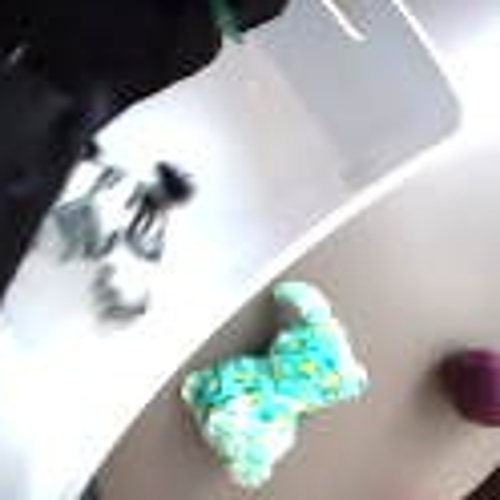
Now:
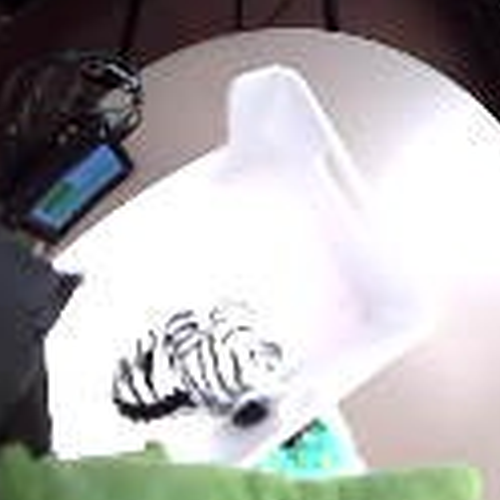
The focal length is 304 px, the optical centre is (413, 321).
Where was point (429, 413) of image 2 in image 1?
[441, 305]
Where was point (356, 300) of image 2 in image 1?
[342, 151]
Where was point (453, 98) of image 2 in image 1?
out of view
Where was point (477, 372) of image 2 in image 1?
[496, 256]
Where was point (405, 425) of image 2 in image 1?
[412, 321]
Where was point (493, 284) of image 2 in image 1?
out of view
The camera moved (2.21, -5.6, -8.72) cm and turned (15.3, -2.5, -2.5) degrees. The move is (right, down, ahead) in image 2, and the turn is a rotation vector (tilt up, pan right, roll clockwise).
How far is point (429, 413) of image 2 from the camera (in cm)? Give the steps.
Same point in image 1: (441, 305)
Lens distortion: small
Corrected for the turn = (441, 305) rotated by (-15.3, 2.5, 2.5) degrees = (454, 389)
Parallax in x = 454 − 429 = 25 px
Pixels from centre = 454 − 413 = 41 px
Depth = (focal length × move right − pixels from centre × move ahead) ÷ parallax = (304 × 2.21 − 41 × (-8.72)) ÷ 25 = (671.84 − (-357.52)) ÷ 25 = 1029.36 ÷ 25 = 41.2 cm
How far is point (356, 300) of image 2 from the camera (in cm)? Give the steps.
Same point in image 1: (342, 151)
Lens distortion: too large to triangulate
Depth by eye ≈ 35.9 cm
